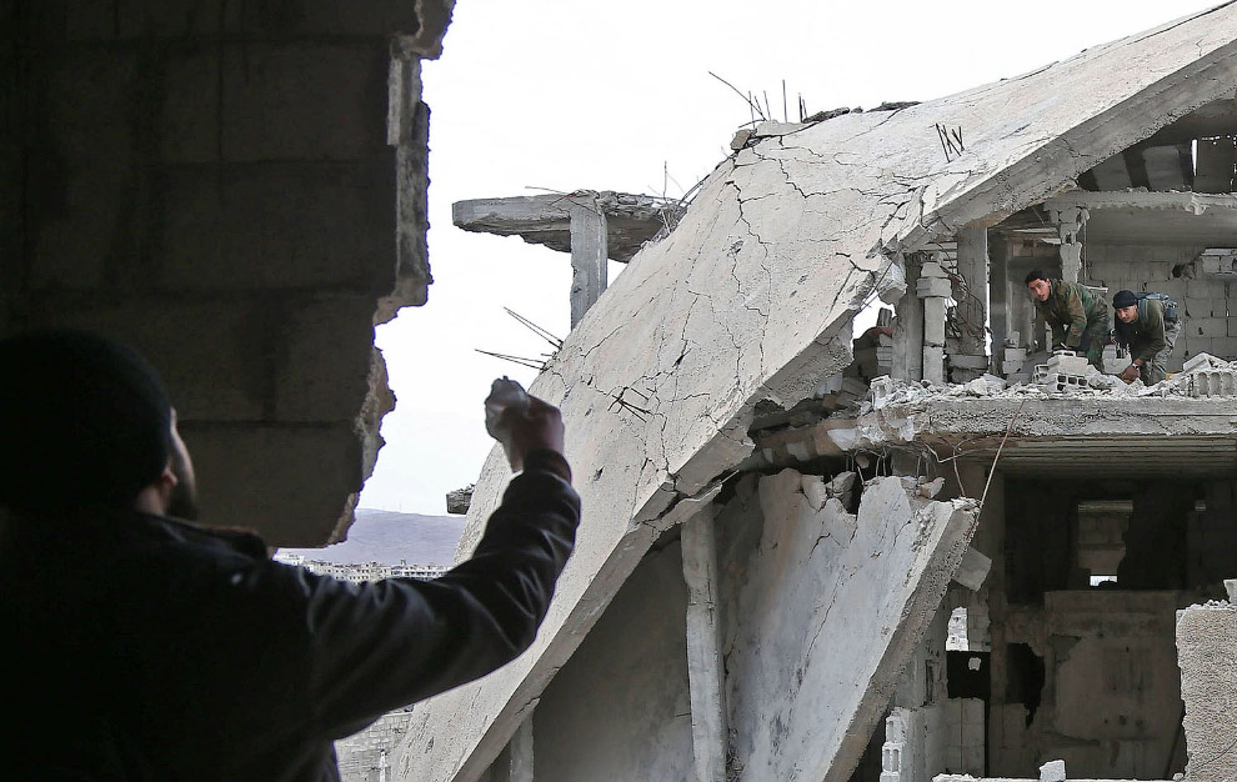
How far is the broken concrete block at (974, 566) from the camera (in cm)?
952.3
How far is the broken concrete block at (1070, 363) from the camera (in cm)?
952.3
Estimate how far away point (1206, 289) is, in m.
12.92
